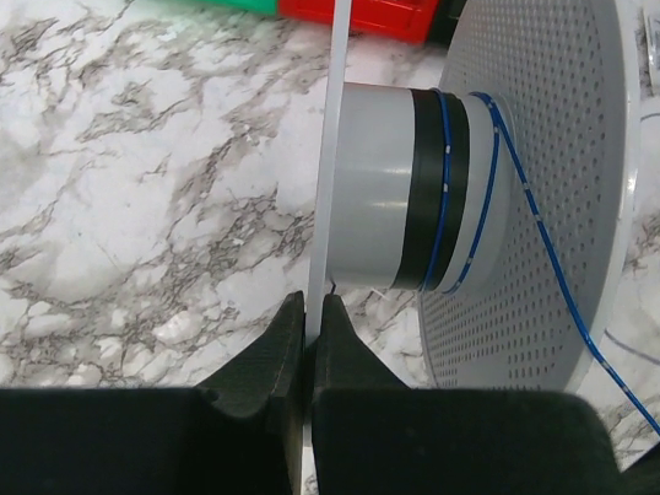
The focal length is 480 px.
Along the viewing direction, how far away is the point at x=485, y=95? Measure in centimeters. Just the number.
17

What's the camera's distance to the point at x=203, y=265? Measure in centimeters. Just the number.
39

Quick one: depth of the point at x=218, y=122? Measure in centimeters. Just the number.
40

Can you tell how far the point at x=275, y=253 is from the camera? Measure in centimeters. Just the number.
40

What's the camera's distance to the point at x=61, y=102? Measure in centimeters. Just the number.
39

